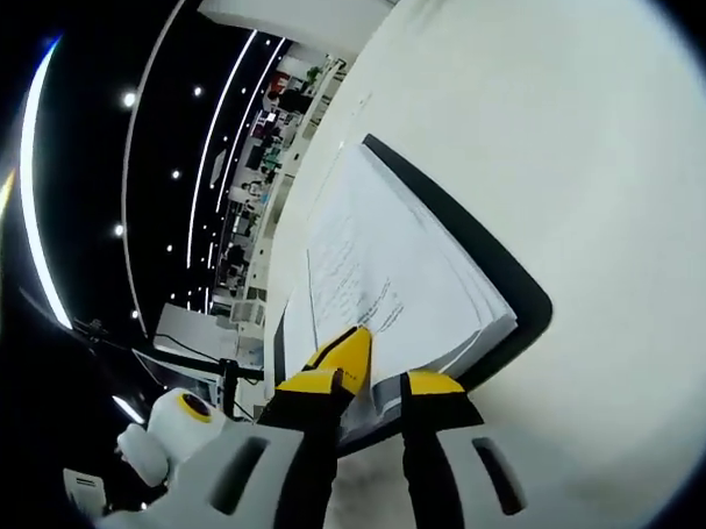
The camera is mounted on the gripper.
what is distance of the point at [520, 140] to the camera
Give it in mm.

~96 millimetres

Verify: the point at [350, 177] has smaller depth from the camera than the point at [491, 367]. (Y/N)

N

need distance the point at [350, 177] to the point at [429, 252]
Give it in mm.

~194 millimetres

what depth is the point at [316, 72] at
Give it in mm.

~4102 millimetres

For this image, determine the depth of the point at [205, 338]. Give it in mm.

~3973 millimetres

